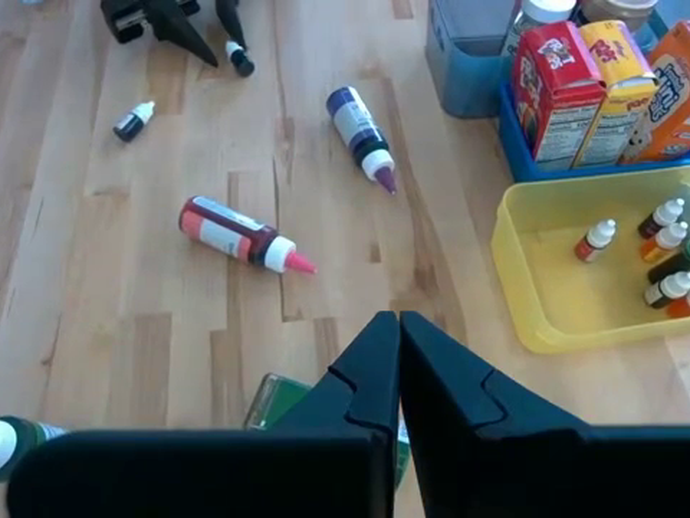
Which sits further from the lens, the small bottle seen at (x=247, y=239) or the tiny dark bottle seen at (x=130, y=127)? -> The tiny dark bottle.
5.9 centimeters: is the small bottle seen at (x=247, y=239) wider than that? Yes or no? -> No.
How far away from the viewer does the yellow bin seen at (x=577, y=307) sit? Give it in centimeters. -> 38.7 centimeters.
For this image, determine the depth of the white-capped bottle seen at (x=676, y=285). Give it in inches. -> 14.1 inches.
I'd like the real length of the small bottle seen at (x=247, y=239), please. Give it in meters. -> 0.118 meters.
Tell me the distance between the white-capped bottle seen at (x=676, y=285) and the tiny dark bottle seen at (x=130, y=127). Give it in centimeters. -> 49.5 centimeters.
